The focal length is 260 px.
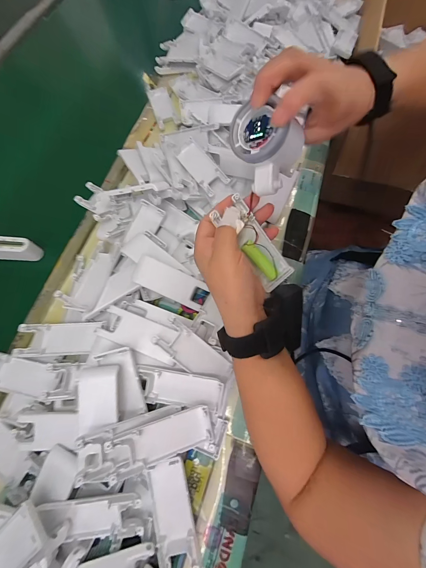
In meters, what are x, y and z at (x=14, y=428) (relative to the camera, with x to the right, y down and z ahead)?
(-0.226, 0.161, 0.319)

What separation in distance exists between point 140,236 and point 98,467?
10.26 inches

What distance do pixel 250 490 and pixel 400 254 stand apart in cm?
28.8

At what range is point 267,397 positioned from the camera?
266 millimetres

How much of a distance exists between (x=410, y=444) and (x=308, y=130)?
0.906 ft

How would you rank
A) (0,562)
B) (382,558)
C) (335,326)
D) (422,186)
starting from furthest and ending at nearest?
(335,326) → (0,562) → (422,186) → (382,558)

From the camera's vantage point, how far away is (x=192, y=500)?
0.31 m

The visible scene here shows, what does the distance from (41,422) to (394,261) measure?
39.8 centimetres

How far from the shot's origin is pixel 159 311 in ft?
1.12

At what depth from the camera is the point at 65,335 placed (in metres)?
0.34

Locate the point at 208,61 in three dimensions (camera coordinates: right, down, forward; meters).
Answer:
(-0.007, -0.414, 0.451)

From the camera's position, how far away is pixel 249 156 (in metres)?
0.23

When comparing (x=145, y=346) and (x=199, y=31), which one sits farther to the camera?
(x=199, y=31)

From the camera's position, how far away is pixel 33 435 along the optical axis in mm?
309

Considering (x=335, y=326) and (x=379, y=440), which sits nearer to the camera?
(x=379, y=440)

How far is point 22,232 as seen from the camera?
0.51 meters

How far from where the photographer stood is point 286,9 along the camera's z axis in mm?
455

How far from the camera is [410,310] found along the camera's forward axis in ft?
0.73

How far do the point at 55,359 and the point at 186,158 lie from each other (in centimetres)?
33.9

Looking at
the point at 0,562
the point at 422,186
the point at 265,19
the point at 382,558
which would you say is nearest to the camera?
the point at 382,558

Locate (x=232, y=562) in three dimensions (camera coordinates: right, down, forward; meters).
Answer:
(0.020, 0.278, 0.289)

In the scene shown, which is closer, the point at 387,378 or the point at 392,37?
the point at 387,378

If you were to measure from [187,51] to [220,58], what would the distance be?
90 mm
